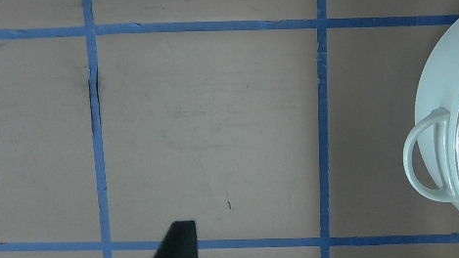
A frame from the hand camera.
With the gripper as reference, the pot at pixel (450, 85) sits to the right.
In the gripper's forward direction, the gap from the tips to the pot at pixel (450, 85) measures twenty-one centimetres.
